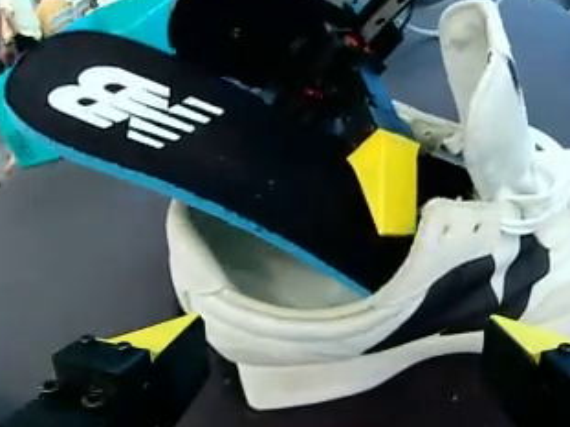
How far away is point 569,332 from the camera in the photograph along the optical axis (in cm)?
16.2

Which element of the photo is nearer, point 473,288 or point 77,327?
point 473,288

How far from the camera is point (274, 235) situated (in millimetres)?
124

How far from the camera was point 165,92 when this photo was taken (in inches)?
5.44

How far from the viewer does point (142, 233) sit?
0.335m

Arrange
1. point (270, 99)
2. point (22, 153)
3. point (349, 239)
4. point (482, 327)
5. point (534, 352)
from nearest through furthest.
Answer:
point (534, 352), point (349, 239), point (482, 327), point (270, 99), point (22, 153)

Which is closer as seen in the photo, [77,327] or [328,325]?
[328,325]

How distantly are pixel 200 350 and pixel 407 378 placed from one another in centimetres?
13.3

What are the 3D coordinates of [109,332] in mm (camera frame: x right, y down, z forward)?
(-136, 92, 265)

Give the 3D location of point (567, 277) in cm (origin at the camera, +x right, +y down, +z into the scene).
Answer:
(13.5, 3.5, 15.1)

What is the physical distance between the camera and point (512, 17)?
507 millimetres

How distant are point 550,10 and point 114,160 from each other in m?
0.747

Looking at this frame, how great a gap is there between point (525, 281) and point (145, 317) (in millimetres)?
246

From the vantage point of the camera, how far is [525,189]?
0.453 feet

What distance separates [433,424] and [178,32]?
0.235 metres

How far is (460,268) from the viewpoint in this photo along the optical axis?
141 millimetres

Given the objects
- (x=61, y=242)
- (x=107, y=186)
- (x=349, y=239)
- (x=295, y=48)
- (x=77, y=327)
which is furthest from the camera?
(x=107, y=186)

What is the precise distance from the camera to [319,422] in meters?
0.188

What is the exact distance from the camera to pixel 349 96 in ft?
0.543

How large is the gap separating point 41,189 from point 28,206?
3.1cm

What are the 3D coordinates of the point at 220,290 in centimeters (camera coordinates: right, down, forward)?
(-2.6, 3.1, 15.3)

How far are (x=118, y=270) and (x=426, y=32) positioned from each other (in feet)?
1.684
